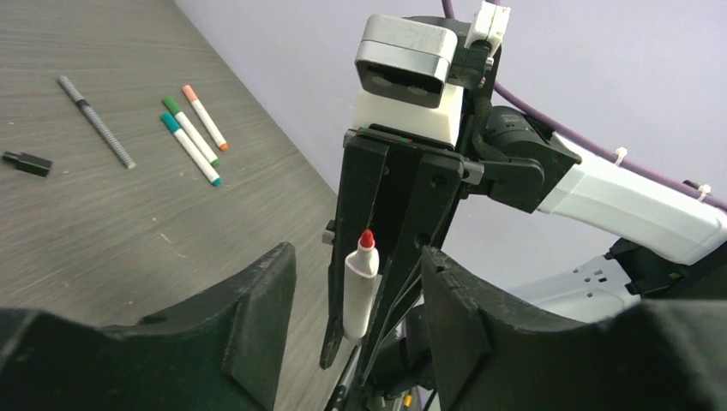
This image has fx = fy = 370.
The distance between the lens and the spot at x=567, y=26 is 572 mm.
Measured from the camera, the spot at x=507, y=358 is 61 mm away.
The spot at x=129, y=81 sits 501 mm from the camera.
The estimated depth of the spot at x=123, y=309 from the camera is 330 mm.
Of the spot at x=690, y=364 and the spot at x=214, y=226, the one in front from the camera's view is the spot at x=690, y=364.
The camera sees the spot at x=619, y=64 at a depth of 568 mm.
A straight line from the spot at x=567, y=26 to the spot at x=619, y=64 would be 100 mm long.
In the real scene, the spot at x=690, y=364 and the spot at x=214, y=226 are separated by 484 mm, point to point.
